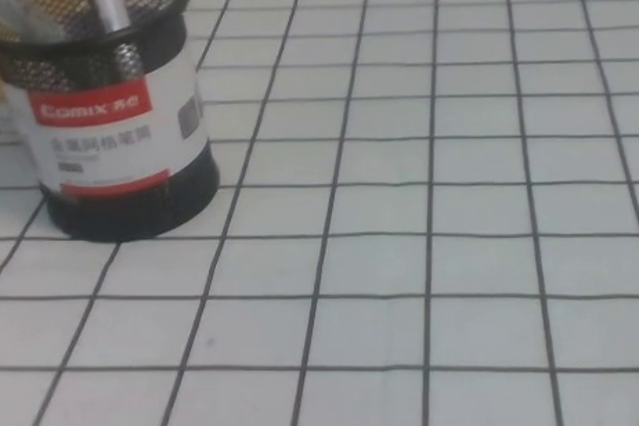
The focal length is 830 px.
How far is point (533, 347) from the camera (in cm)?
32.2
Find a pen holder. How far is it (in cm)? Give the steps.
Location: (107, 108)
Edges: (13, 112), (196, 85)
Span in pixels = √((196 - 13)² + (112 - 85)²) = 185 px
Real span ≈ 7.7 cm
Distance from the camera = focal length × real span / span in pixels = 830 × 7.7 / 185 = 34.5 cm
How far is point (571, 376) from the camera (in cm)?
31.0
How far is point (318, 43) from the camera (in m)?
0.52
